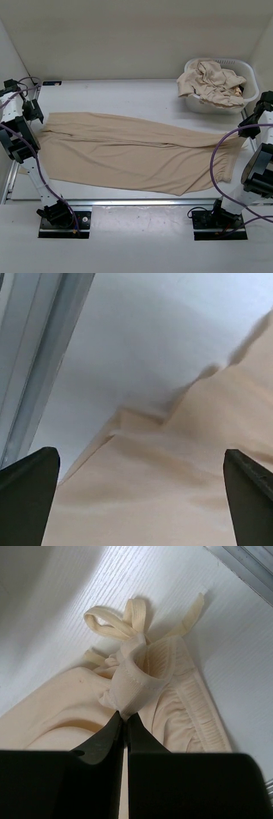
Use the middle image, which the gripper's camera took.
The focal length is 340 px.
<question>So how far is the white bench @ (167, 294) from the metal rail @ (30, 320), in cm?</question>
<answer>7.9 cm.</answer>
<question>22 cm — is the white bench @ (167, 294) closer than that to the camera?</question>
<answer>Yes.</answer>
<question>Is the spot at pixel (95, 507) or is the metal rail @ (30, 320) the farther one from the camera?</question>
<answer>The spot at pixel (95, 507).</answer>
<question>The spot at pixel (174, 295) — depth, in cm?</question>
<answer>16.3 cm.</answer>
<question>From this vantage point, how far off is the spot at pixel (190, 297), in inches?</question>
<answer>6.4 in.</answer>
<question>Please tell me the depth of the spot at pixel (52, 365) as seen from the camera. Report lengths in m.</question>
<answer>0.191 m.</answer>
